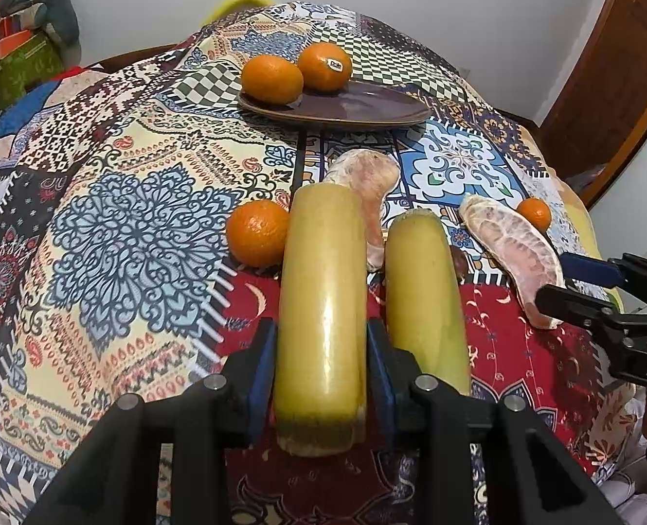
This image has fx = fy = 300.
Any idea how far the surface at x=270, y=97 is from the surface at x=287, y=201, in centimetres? 13 centimetres.
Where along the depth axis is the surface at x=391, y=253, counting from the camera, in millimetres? 154 millimetres.
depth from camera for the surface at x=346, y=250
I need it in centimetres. 12 centimetres.
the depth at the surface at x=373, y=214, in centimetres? 19 centimetres.
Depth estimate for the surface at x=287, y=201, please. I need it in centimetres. 19 centimetres.
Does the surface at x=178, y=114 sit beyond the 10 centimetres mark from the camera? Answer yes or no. Yes.
